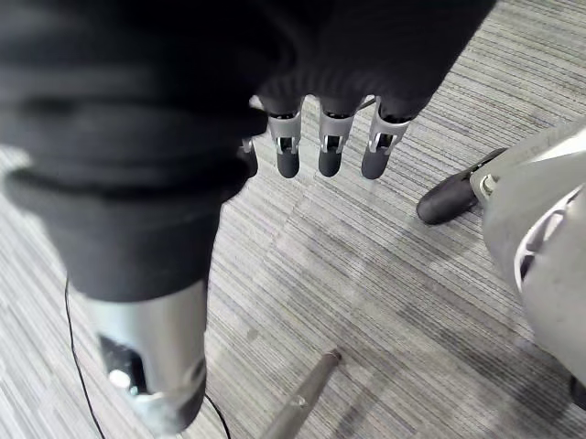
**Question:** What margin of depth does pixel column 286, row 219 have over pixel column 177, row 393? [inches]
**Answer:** 22.4

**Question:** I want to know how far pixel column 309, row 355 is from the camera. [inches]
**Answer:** 23.9

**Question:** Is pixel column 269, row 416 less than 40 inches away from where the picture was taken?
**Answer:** Yes

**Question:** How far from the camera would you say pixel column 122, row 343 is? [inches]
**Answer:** 2.7

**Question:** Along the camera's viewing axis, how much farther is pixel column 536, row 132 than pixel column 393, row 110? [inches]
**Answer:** 15.2

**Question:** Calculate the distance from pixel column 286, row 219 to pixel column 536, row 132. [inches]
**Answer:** 19.6

